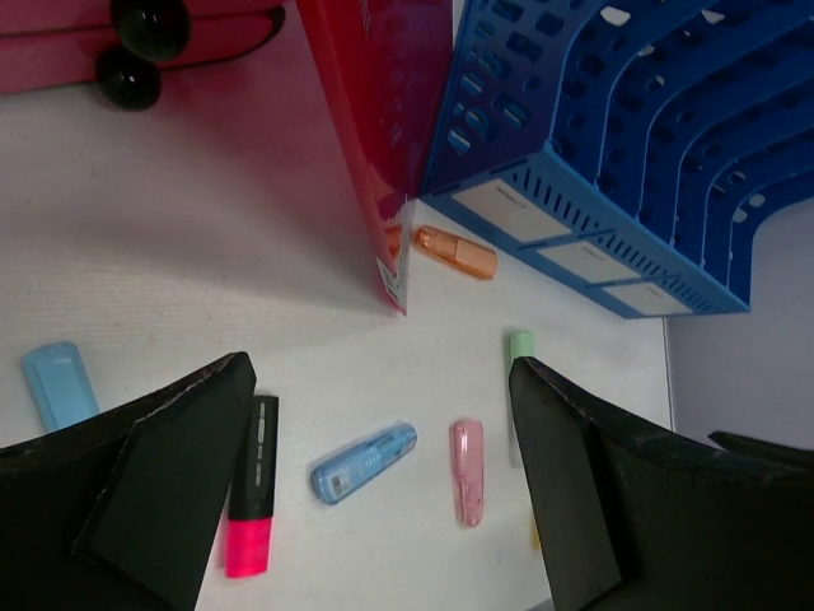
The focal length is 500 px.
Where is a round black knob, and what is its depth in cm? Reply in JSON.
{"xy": [154, 28], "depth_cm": 19.8}
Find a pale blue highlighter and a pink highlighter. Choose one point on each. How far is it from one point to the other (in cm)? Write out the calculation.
Pale blue highlighter: at (344, 474), depth ≈ 33.1 cm
Pink highlighter: at (464, 432), depth ≈ 40.1 cm
Offset in the image plane ≈ 9.0 cm
Depth offset = 40.1 - 33.1 = 7.0 cm
Straight-line distance = √(offset in the image plane² + depth offset²) = √(9.0² + 7.0²) = 11.4 cm
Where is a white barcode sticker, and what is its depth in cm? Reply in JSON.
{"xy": [492, 200], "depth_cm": 37.3}
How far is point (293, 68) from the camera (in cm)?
34.3
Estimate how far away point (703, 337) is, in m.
0.645
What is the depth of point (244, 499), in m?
0.291
